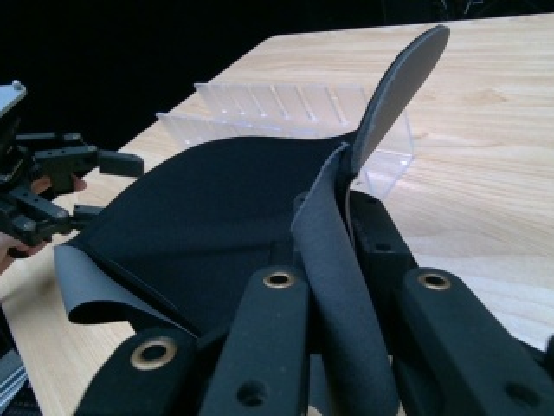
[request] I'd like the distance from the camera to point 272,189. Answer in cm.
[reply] 19.5 cm
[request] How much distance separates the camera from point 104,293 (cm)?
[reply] 17.1 cm
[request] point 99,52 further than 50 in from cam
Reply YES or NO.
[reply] NO
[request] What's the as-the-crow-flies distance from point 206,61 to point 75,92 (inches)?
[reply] 13.0 in
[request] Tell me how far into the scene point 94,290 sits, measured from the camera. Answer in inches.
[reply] 6.7 in
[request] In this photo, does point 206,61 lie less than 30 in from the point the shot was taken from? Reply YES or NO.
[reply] NO
